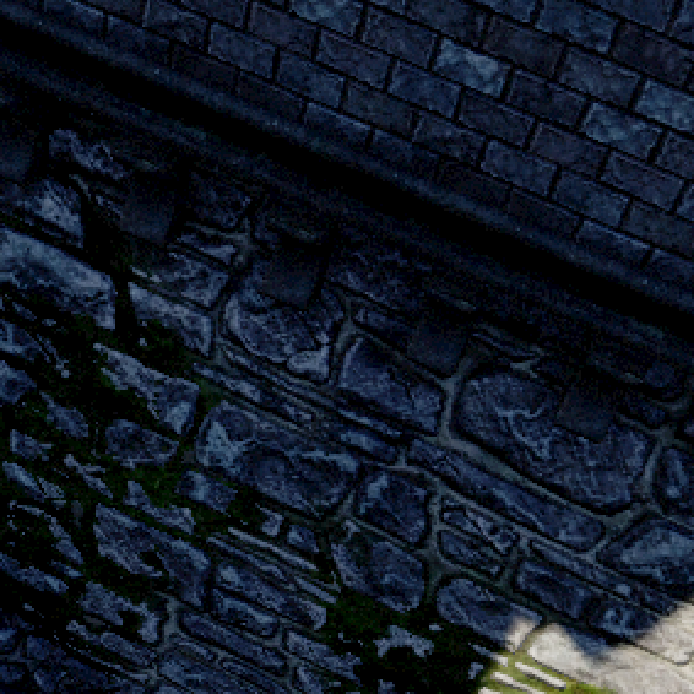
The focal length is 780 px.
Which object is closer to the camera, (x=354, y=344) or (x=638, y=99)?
(x=638, y=99)

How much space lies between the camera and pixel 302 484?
20.4 ft

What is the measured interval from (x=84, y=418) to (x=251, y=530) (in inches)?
61.9

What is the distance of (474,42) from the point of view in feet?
11.2

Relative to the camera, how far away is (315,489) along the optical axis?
6.19 m

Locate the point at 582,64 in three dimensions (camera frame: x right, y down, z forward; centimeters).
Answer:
(105, -127, 326)

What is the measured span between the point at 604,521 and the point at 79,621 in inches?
210

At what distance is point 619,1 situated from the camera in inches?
120

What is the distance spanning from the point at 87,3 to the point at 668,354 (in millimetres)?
3510

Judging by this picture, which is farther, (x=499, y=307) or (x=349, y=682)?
(x=349, y=682)

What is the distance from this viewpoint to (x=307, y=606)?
697 centimetres

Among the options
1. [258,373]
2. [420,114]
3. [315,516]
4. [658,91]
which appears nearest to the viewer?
[658,91]

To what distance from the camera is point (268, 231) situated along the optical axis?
5084mm

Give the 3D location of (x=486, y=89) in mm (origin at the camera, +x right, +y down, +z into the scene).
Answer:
(659, -1214, 3505)

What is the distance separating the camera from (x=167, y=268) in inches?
220

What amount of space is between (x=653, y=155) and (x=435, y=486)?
3.08m

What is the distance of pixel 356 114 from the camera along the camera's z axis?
385 centimetres

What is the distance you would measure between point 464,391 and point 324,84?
2237 mm

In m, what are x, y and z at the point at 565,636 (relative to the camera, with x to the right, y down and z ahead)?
(1.67, 2.13, 6.00)

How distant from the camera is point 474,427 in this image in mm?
5277

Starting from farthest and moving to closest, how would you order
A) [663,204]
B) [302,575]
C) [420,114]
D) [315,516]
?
[302,575] > [315,516] > [420,114] > [663,204]

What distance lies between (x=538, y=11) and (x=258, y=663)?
248 inches

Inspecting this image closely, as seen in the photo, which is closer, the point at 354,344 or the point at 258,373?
the point at 354,344
